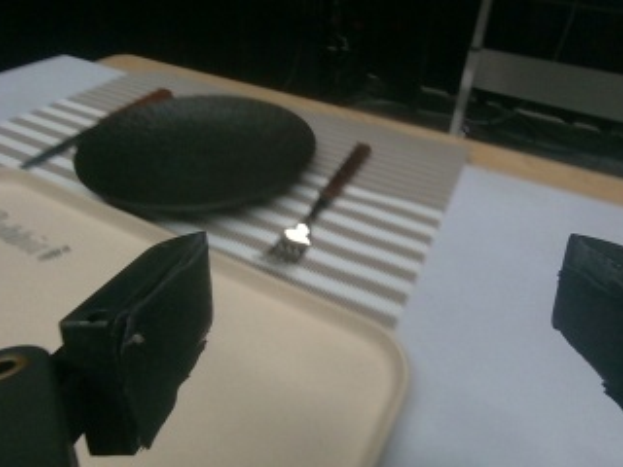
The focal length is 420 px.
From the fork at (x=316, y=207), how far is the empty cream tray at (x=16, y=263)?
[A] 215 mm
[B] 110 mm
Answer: [A]
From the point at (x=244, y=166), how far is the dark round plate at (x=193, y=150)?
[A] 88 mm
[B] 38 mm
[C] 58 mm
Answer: [C]
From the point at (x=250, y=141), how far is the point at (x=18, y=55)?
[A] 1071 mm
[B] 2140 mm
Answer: [A]
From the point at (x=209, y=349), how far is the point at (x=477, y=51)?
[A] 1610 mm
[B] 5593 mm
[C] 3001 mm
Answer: [A]
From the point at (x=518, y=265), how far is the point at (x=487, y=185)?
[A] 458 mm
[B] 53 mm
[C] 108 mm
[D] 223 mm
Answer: [C]
